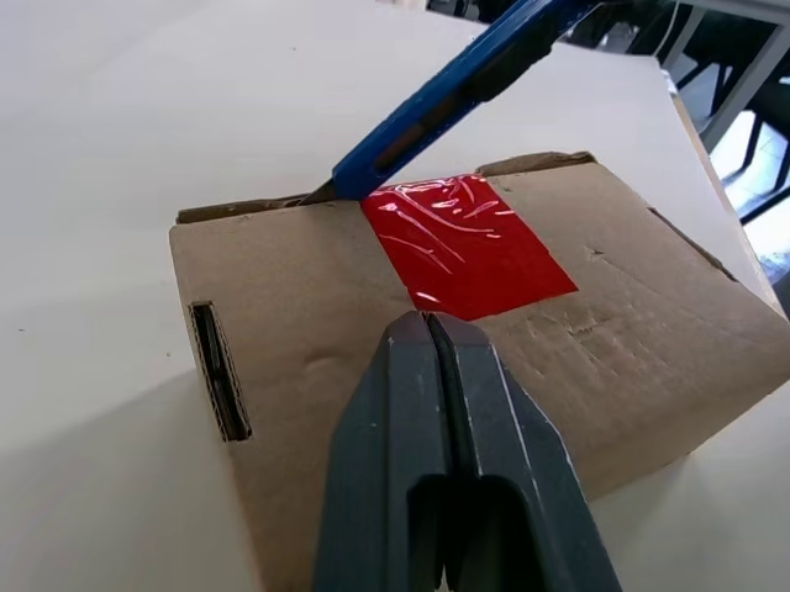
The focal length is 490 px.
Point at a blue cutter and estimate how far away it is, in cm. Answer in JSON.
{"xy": [525, 31], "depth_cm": 10.4}
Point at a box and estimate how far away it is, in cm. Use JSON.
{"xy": [646, 352], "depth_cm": 10.8}
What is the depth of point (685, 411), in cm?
9.9
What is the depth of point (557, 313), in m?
0.11
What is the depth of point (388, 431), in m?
0.06
